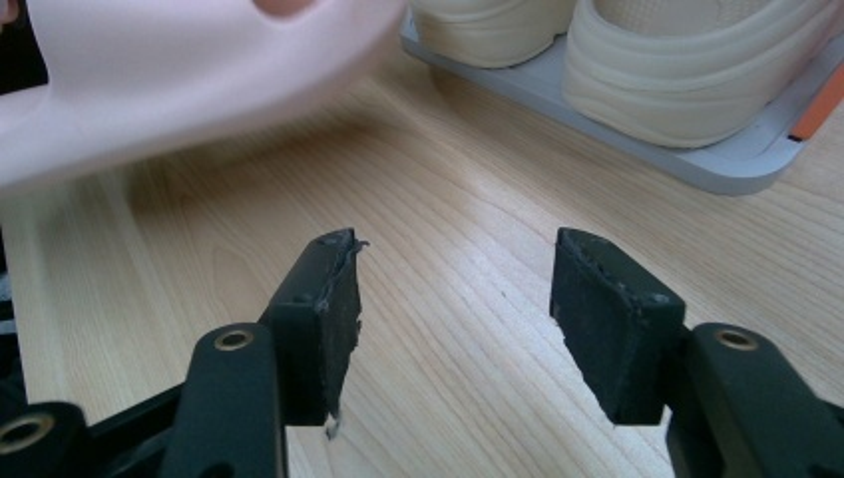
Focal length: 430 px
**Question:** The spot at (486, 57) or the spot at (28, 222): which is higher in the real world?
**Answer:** the spot at (486, 57)

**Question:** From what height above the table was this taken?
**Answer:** 7.1 inches

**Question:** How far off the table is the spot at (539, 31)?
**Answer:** 1.0 inches

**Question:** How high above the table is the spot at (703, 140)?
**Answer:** 0.8 inches

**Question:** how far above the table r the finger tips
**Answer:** 3.2 inches

